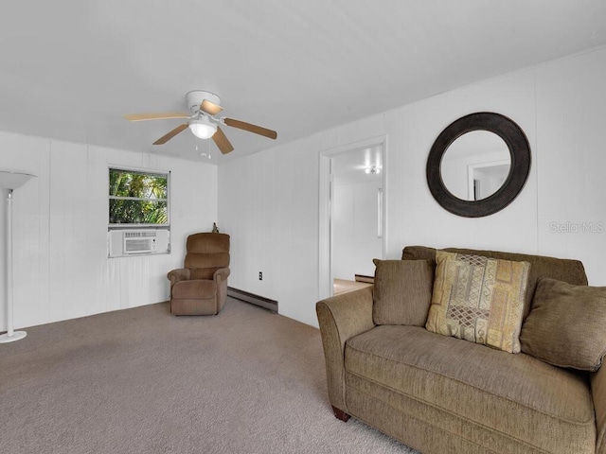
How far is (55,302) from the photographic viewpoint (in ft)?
11.6

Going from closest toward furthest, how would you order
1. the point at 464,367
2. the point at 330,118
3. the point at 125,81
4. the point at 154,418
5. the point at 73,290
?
the point at 464,367 → the point at 154,418 → the point at 125,81 → the point at 330,118 → the point at 73,290

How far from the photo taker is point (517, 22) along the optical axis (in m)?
1.54

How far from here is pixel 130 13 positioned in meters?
1.45

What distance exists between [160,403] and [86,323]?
2.32 m

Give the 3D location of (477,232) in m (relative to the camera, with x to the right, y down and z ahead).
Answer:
(1.33, 0.04, 2.17)

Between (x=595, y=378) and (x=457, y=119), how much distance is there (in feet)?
6.02

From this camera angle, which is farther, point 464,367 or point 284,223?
point 284,223

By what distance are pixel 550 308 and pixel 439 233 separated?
0.97 meters

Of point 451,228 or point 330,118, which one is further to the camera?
point 330,118

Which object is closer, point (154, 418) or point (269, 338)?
point (154, 418)

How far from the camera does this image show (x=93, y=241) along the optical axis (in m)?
3.84

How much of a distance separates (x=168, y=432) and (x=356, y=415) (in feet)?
3.55

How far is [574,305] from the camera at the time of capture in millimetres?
1395

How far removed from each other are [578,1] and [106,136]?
13.9ft

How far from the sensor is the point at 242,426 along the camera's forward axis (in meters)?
1.68

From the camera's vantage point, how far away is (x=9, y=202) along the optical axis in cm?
307

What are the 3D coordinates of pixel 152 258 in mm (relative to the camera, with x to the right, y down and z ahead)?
(-2289, 484, 4352)

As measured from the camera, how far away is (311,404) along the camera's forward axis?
188 cm

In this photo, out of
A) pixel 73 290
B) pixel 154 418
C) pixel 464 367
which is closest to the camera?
pixel 464 367

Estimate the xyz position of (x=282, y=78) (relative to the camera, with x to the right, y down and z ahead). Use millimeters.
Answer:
(-150, -1098, 2102)

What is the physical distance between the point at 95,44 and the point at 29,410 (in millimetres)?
2318

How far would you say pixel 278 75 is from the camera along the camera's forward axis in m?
2.06
